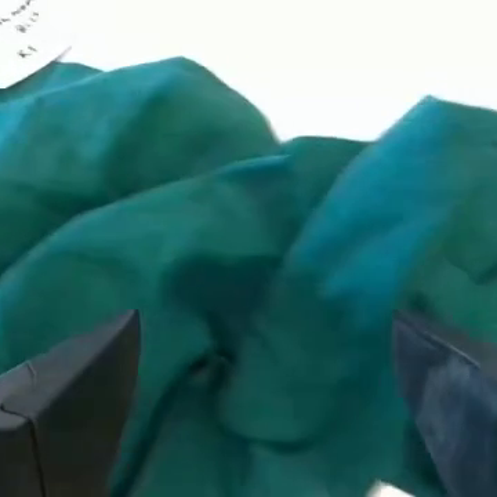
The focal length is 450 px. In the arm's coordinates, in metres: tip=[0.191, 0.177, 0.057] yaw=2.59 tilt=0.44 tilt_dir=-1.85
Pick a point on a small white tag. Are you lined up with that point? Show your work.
Small white tag: at (6, 44)
Going straight down, the gripper lands at: (275, 320)
Error right in the image ≈ -0.127 m
Error up in the image ≈ 0.125 m
Image right, in the arm's axes = (cos(yaw), sin(yaw)) = (cos(2.59), sin(2.59)) = (-0.852, 0.524)
Image up, in the arm's axes = (-sin(yaw), cos(yaw)) = (-0.524, -0.852)
Move = error right * image right + error up * image up = -0.127 * (-0.852, 0.524) + 0.125 * (-0.524, -0.852) = (0.043, -0.173) m
Goal = tip + move = (0.191, 0.177) + (0.043, -0.173) = (0.234, 0.004) m
Distance to move = sqrt(0.043^2 + (-0.173)^2) = 0.178 m
Lined up (within 0.02 m)? 0.178 >= 0.02, so no
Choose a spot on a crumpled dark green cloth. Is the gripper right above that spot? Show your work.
Crumpled dark green cloth: at (240, 262)
Going straight down, the gripper lands at: (275, 320)
Error right in the image ≈ -0.011 m
Error up in the image ≈ 0.018 m
Image right, in the arm's axes = (cos(yaw), sin(yaw)) = (cos(2.59), sin(2.59)) = (-0.852, 0.524)
Image up, in the arm's axes = (-sin(yaw), cos(yaw)) = (-0.524, -0.852)
Move = error right * image right + error up * image up = -0.011 * (-0.852, 0.524) + 0.018 * (-0.524, -0.852) = (0.000, -0.021) m
Goal = tip + move = (0.191, 0.177) + (0.000, -0.021) = (0.191, 0.156) m
Distance to move = sqrt(0.000^2 + (-0.021)^2) = 0.021 m
Lined up (within 0.02 m)? 0.021 >= 0.02, so no
